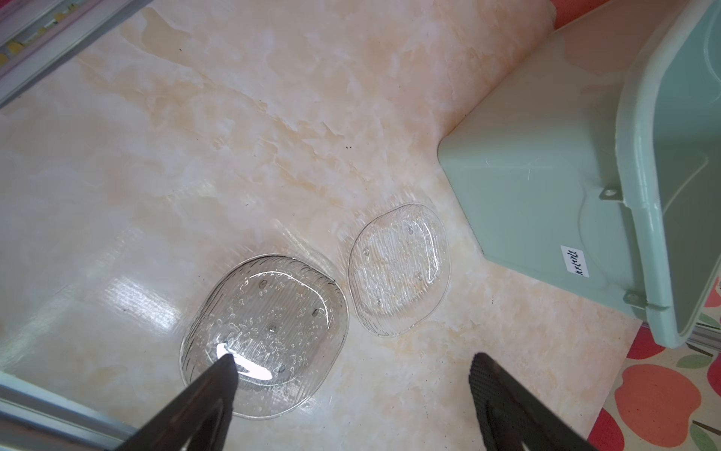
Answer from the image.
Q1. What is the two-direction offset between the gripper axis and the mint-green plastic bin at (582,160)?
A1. 170 millimetres right; 41 millimetres up.

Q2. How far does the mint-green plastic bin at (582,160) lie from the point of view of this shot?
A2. 186 millimetres.

